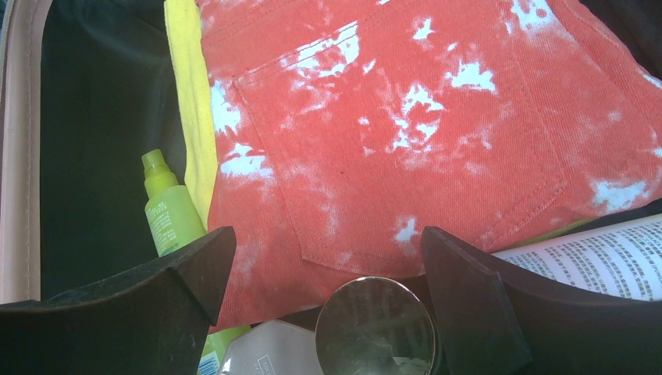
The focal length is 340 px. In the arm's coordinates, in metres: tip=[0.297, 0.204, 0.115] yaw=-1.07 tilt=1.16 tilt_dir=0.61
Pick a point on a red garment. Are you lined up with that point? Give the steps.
Red garment: pixel (458, 116)
Going straight down, the gripper lands at: (337, 239)
Offset right in the image ≈ 0.063 m
Offset up in the image ≈ 0.061 m
Image right, in the arm's axes = (cos(yaw), sin(yaw)) = (cos(-1.07), sin(-1.07)) = (0.480, -0.877)
Image up, in the arm's axes = (-sin(yaw), cos(yaw)) = (0.877, 0.480)
Move = offset right × image right + offset up × image up = 0.063 × (0.480, -0.877) + 0.061 × (0.877, 0.480) = (0.084, -0.026) m
Goal = tip + move = (0.297, 0.204) + (0.084, -0.026) = (0.381, 0.178) m
Length of the move = √(0.084² + (-0.026)²) = 0.088 m
Lined up (within 0.02 m)? 0.088 ≥ 0.02, so no
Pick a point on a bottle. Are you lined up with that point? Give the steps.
Bottle: pixel (173, 218)
Going straight down, the gripper lands at: (337, 239)
Offset right in the image ≈ -0.122 m
Offset up in the image ≈ 0.022 m
Image right, in the arm's axes = (cos(yaw), sin(yaw)) = (cos(-1.07), sin(-1.07)) = (0.480, -0.877)
Image up, in the arm's axes = (-sin(yaw), cos(yaw)) = (0.877, 0.480)
Move = offset right × image right + offset up × image up = -0.122 × (0.480, -0.877) + 0.022 × (0.877, 0.480) = (-0.039, 0.118) m
Goal = tip + move = (0.297, 0.204) + (-0.039, 0.118) = (0.258, 0.322) m
Length of the move = √((-0.039)² + 0.118²) = 0.124 m
Lined up (within 0.02 m)? 0.124 ≥ 0.02, so no
